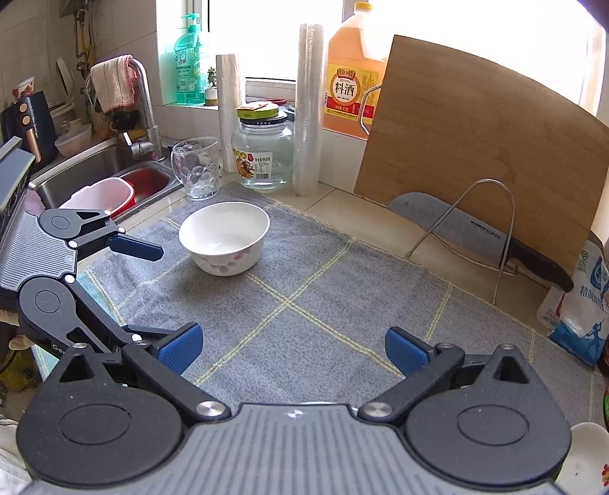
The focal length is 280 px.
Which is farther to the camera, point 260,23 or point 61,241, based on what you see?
point 260,23

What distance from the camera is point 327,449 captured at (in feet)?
0.131

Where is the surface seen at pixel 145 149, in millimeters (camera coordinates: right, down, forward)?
(-372, -277, 599)

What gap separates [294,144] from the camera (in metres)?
0.456

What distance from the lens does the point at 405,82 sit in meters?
0.309

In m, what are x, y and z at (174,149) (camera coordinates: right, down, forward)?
(-0.204, -0.189, 0.425)

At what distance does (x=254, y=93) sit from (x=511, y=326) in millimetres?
745

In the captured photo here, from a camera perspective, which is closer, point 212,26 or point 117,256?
point 117,256

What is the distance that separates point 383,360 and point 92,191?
0.696 metres

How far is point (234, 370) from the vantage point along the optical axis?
25.5cm

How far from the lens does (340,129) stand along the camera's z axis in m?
0.455

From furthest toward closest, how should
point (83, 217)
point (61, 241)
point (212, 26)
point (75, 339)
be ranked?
point (212, 26) → point (83, 217) → point (61, 241) → point (75, 339)

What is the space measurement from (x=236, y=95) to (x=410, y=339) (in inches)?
20.45

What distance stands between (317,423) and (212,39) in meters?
0.877

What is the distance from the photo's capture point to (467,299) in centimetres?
32.5

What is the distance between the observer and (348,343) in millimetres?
282

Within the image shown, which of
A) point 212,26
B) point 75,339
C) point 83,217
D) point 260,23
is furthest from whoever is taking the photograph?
point 212,26

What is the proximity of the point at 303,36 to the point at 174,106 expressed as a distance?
1.755 ft

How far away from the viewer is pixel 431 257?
0.385 meters

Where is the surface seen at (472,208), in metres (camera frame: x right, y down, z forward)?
(0.232, -0.069, 0.313)

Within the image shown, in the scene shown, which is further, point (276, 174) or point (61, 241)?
point (276, 174)

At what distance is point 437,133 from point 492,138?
0.078 m

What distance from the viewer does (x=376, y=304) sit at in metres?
0.318
